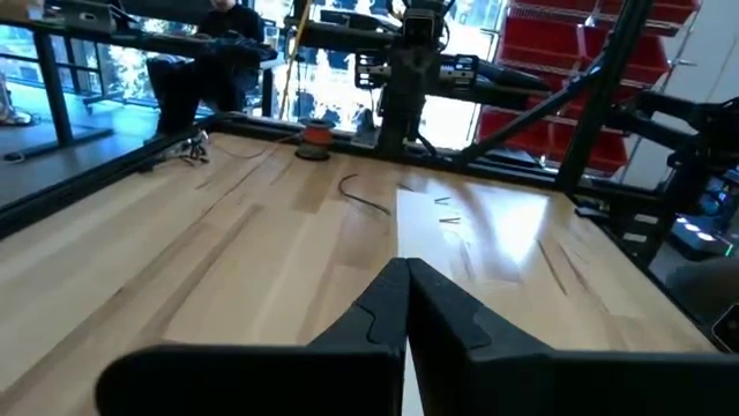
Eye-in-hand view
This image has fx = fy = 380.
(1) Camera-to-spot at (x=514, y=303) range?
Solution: 0.396m.
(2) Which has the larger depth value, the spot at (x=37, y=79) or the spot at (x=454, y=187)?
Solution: The spot at (x=37, y=79).
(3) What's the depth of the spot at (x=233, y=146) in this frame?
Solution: 0.696m.
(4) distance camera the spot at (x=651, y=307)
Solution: 0.430m.
